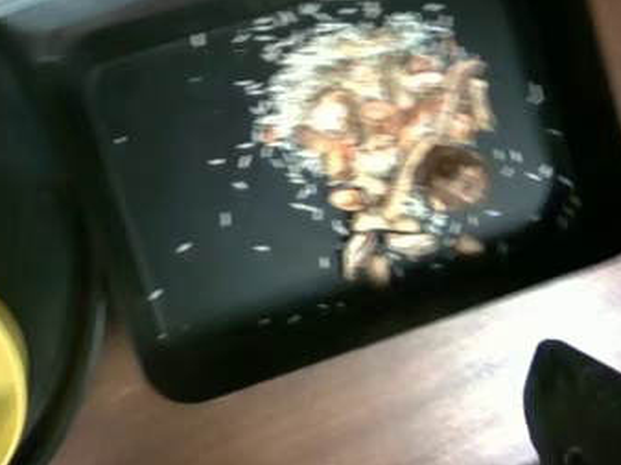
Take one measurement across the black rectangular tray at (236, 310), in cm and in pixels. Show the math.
Real size ≈ 27.5 cm
Edges: (98, 233), (604, 64)
Size in pixels = √((604 − 98)² + (233 − 64)²) = 533 px
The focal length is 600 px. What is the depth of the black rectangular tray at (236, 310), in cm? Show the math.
Depth = focal length × real size / size in pixels = 600 × 27.5 / 533 = 31.0 cm
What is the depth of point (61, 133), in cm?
30.2
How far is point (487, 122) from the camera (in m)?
0.336
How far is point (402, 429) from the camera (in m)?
0.341
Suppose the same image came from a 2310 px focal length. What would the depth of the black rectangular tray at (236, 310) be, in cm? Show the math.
Depth = focal length × real size / size in pixels = 2310 × 27.5 / 533 = 119.2 cm
